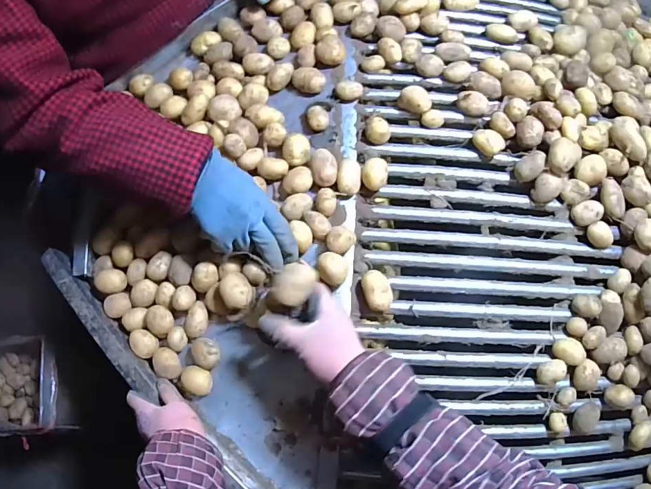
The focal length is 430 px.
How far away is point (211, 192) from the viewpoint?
0.465 metres

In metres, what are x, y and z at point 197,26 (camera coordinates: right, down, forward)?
(-0.206, -0.370, 0.627)

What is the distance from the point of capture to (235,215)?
0.468 m

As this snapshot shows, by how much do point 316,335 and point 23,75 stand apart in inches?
16.44

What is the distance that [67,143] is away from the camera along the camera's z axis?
1.282 ft

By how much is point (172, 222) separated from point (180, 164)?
15.9 centimetres

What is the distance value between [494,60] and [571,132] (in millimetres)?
160

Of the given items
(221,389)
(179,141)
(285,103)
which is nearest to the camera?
(179,141)

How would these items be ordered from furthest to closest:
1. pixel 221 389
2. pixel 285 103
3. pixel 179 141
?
pixel 285 103
pixel 221 389
pixel 179 141

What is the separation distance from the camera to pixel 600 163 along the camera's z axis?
0.518 m

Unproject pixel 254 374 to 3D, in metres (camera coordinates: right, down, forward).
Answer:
(-0.089, 0.165, 0.518)

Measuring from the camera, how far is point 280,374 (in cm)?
51.4

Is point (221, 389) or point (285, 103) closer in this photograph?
point (221, 389)

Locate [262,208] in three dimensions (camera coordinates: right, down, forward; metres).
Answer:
(-0.070, -0.041, 0.477)

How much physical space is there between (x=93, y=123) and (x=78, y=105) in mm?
28

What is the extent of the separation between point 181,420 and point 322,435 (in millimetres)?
174

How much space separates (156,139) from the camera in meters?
0.425

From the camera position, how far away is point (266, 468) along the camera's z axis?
1.603ft

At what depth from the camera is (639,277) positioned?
1.565ft

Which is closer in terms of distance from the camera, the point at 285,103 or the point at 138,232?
the point at 138,232

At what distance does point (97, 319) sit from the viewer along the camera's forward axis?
0.506 metres

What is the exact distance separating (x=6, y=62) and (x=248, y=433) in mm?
527

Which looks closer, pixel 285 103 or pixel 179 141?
pixel 179 141
